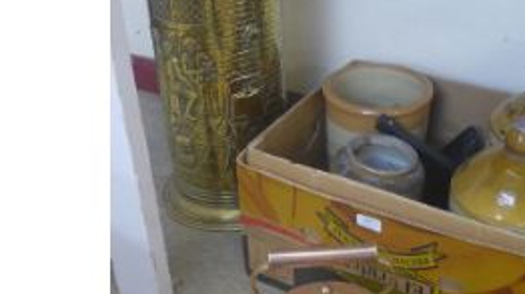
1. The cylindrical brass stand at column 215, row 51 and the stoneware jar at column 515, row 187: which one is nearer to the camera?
the stoneware jar
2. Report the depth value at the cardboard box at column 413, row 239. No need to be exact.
about 114 centimeters
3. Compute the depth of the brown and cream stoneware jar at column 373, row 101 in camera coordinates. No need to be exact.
about 151 centimeters
